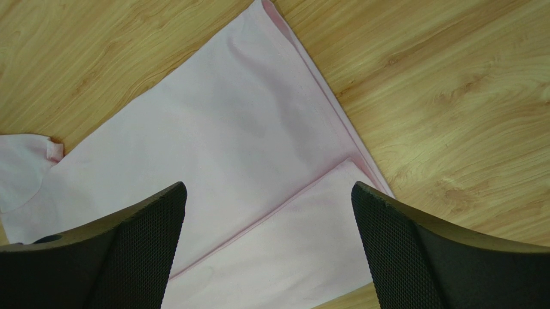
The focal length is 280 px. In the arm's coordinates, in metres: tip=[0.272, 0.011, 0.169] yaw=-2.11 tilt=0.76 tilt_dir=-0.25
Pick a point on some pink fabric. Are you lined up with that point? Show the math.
Pink fabric: pixel (237, 130)
Going straight down, the gripper lands at: (310, 147)
Gap right in the picture: about -0.083 m
Gap up in the picture: about 0.017 m
Picture right, in the arm's axes = (cos(yaw), sin(yaw)) = (cos(-2.11), sin(-2.11)) = (-0.513, -0.858)
Picture up, in the arm's axes = (-sin(yaw), cos(yaw)) = (0.858, -0.513)
Move = gap right * picture right + gap up * picture up = -0.083 * (-0.513, -0.858) + 0.017 * (0.858, -0.513) = (0.057, 0.062) m
Target = tip + move = (0.272, 0.011) + (0.057, 0.062) = (0.329, 0.073) m
Length of the move = sqrt(0.057^2 + 0.062^2) = 0.084 m
Lined up (within 0.02 m)? 0.084 >= 0.02, so no
